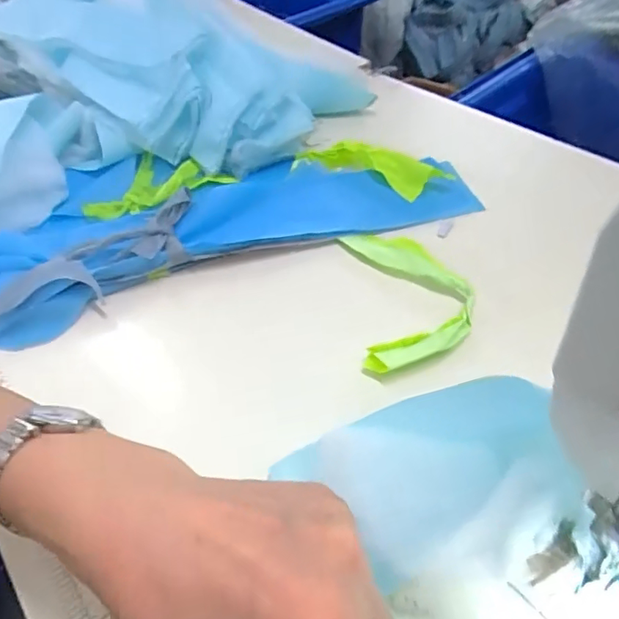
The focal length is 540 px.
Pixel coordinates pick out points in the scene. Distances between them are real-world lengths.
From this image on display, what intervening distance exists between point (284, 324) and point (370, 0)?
108.9 centimetres

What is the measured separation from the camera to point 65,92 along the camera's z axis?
0.531 meters

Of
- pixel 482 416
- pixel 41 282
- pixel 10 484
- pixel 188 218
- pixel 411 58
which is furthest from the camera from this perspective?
pixel 411 58

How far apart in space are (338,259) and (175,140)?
203 millimetres

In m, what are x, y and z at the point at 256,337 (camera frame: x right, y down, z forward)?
(-0.040, 0.021, 0.407)

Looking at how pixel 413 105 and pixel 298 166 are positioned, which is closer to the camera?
pixel 298 166

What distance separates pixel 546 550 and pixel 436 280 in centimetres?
18.0

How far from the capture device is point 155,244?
0.399 metres

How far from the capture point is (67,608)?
25.1cm

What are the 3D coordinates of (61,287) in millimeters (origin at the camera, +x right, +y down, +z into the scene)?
(-174, -16, 378)

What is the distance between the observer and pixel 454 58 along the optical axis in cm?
131.3

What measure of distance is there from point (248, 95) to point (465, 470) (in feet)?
1.206

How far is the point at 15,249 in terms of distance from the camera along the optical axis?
1.348 feet

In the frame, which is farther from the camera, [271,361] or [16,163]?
[16,163]

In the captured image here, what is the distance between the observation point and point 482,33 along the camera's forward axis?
4.020 ft

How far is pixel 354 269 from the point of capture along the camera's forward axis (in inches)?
15.55

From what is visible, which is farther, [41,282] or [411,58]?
[411,58]

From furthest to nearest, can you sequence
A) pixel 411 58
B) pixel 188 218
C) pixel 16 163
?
pixel 411 58, pixel 16 163, pixel 188 218

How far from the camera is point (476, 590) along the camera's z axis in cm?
24.1

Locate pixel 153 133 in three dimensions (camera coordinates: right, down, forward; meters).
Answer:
(-0.140, -0.158, 0.484)

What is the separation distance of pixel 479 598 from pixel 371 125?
44.9 centimetres

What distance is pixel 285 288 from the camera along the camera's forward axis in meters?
0.401

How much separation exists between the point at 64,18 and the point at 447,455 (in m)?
0.641
